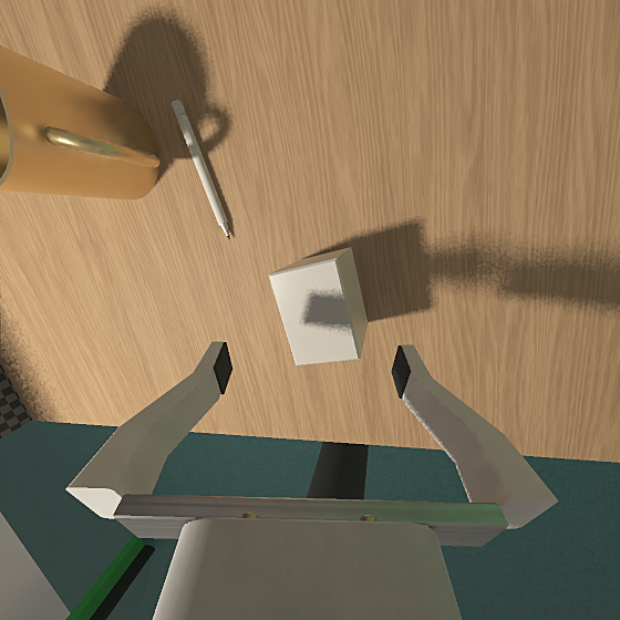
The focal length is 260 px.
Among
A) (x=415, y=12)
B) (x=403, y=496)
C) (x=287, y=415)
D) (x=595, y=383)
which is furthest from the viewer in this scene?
(x=403, y=496)

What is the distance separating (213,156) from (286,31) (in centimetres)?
10.1

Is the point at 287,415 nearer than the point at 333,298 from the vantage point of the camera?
No

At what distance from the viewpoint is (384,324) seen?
232mm

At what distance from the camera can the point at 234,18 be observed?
0.623ft

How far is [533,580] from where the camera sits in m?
1.307

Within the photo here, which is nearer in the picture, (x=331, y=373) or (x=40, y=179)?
(x=40, y=179)

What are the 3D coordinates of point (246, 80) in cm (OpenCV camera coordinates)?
(-4.9, -17.6, 20.1)

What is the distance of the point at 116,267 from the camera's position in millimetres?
296

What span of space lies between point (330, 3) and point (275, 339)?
256 mm

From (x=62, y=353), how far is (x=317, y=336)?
16.27 inches

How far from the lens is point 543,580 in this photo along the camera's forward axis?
1291mm

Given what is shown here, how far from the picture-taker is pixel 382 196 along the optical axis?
0.200 m

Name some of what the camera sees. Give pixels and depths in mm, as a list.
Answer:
- mug [75, 110]: 175 mm
- block [321, 308]: 169 mm
- pen [200, 165]: 223 mm

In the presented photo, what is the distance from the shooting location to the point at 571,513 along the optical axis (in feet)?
3.729

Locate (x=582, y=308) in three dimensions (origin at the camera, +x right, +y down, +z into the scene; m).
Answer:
(0.196, -0.001, 0.188)

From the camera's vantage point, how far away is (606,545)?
1.140 meters

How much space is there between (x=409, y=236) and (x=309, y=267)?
0.307 ft
